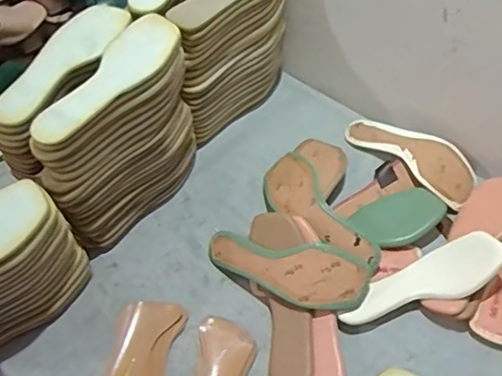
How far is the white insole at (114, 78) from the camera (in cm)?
67.6
